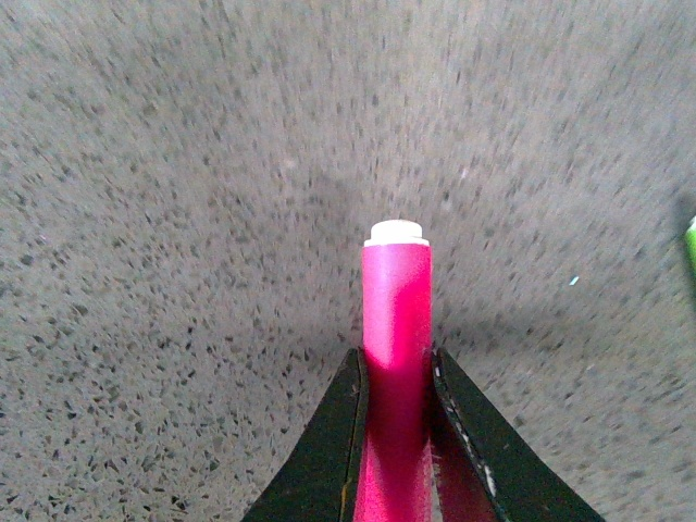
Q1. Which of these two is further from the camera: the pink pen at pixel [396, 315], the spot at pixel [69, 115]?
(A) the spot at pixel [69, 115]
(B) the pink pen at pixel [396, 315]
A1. (A) the spot at pixel [69, 115]

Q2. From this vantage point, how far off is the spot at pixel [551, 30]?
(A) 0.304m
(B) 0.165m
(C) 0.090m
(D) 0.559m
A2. (B) 0.165m

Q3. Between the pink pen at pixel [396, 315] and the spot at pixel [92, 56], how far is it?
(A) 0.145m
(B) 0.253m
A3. (A) 0.145m

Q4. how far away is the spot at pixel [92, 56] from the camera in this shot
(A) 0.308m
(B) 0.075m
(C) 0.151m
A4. (C) 0.151m

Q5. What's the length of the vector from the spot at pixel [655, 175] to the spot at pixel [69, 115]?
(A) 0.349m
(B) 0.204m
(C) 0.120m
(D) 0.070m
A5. (B) 0.204m

